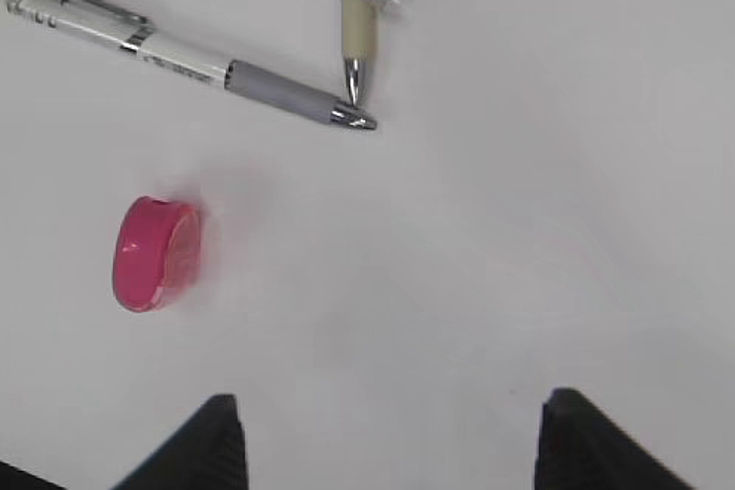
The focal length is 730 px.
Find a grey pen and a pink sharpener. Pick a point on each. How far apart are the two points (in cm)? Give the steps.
Grey pen: pixel (184, 64), depth: about 26.5 cm
Pink sharpener: pixel (155, 250), depth: about 25.5 cm
Difference in the image plane: about 6.8 cm
Depth difference = 26.5 - 25.5 = 1.0 cm
Distance = sqrt(difference in the image plane^2 + depth difference^2) = sqrt(6.8^2 + 1.0^2) = 6.9 cm
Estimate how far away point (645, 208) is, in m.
0.271
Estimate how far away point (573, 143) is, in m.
0.268
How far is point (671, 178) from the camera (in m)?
0.268
